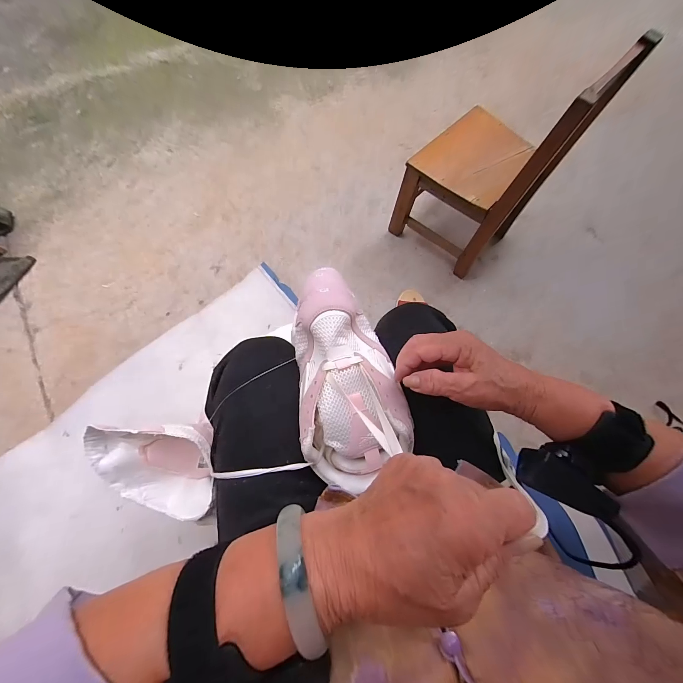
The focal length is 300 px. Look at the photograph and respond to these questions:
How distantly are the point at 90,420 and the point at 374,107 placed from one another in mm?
1373

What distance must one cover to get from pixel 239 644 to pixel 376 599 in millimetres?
64

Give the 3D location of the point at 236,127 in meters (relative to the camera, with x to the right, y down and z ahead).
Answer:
(-0.382, -0.781, 1.095)

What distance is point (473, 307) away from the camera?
89.8 cm

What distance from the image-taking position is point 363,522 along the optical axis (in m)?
0.159

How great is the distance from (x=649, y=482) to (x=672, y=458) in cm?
2.4

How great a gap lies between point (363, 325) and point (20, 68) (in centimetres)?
193.7

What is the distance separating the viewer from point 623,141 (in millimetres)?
860

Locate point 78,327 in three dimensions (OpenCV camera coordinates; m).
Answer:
(-0.739, -0.040, 0.845)

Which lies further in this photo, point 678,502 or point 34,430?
point 34,430

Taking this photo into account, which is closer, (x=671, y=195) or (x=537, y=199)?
(x=671, y=195)

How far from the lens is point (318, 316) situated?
1.057ft

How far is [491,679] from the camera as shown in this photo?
0.517 ft

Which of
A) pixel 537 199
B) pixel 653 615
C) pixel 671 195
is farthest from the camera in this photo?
pixel 537 199

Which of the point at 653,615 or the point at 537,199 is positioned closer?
the point at 653,615

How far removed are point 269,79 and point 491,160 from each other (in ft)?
3.177

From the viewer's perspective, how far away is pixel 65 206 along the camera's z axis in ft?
3.277

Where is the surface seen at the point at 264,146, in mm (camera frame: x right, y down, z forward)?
(-272, -688, 1062)

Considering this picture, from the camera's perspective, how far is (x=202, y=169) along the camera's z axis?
1031mm

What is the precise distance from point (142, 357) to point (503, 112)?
56.44 inches

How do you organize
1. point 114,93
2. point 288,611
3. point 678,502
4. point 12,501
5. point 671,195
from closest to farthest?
point 288,611 < point 678,502 < point 12,501 < point 671,195 < point 114,93

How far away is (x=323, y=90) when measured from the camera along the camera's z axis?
1.174 meters

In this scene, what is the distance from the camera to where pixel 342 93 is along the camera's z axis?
3.738 feet
